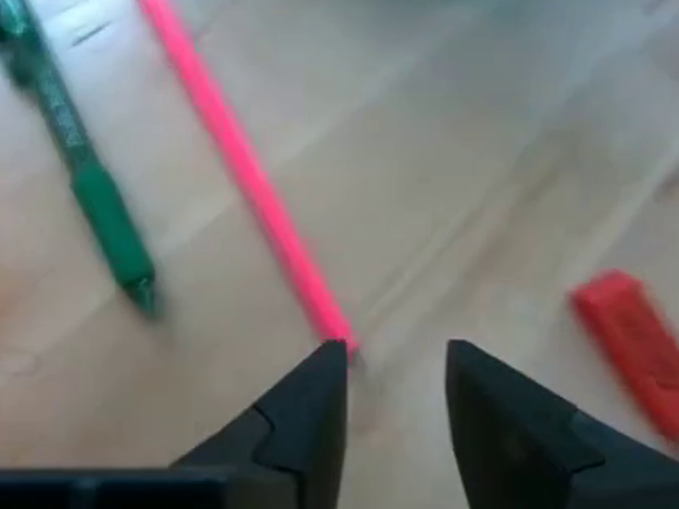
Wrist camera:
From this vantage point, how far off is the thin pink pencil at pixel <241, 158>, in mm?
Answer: 166 millimeters
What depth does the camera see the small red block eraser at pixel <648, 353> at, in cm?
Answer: 15 centimeters
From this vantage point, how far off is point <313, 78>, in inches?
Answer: 7 inches
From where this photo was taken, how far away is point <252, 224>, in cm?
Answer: 16 centimeters
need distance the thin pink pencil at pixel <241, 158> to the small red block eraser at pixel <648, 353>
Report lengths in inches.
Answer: 5 inches
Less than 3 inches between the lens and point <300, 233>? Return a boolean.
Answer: false
